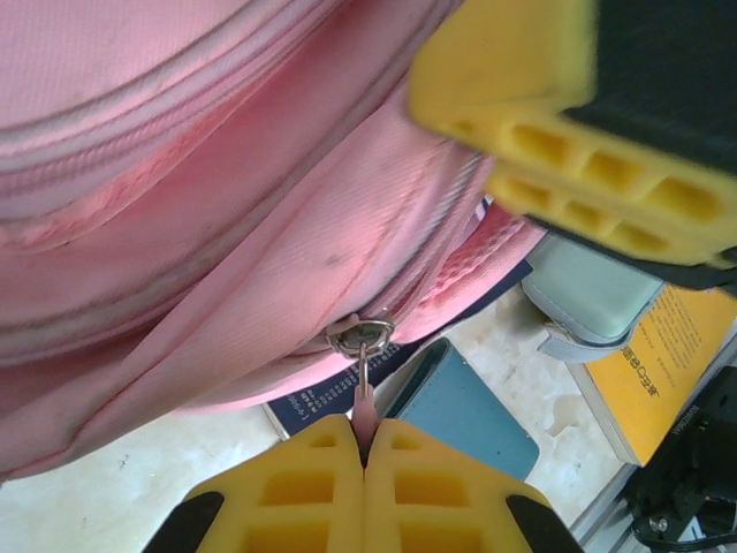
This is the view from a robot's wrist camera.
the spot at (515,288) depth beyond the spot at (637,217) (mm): 242
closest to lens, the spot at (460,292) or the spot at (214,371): spot at (214,371)
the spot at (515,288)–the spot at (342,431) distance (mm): 258
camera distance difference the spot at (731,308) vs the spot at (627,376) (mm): 77
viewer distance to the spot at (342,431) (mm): 84
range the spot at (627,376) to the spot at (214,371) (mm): 352
